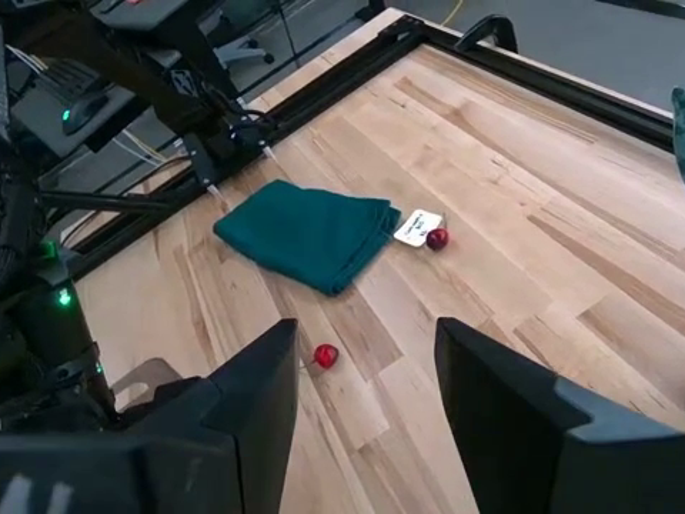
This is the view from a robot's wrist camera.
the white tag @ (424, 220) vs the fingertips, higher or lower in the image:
higher
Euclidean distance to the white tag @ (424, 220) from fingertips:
422 mm
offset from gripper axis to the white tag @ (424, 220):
93 mm to the right, 88 mm down
